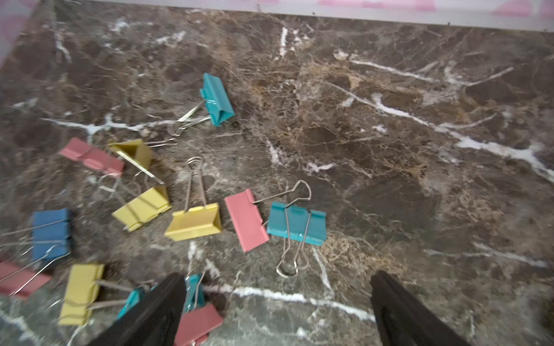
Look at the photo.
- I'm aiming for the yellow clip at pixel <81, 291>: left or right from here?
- left
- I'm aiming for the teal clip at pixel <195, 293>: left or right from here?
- left
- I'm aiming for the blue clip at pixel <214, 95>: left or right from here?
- left
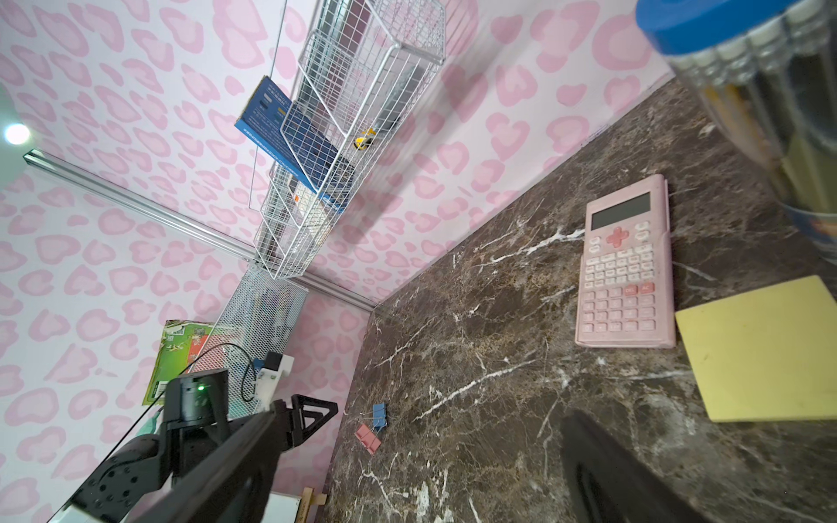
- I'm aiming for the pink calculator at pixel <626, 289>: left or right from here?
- right
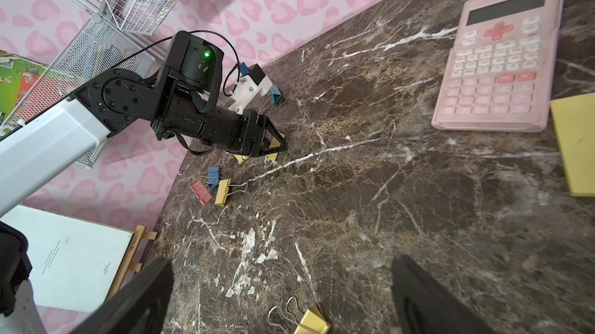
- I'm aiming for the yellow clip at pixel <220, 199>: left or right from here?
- left
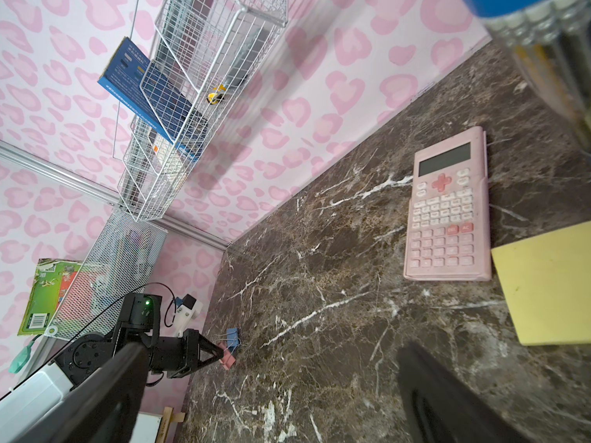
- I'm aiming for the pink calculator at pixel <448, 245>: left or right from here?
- right
